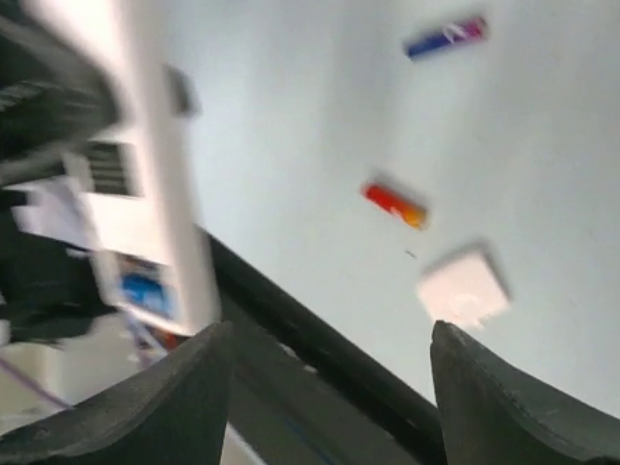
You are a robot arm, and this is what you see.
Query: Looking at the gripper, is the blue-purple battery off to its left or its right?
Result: Right.
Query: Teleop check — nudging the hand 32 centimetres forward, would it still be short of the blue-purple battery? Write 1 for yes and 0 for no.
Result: 0
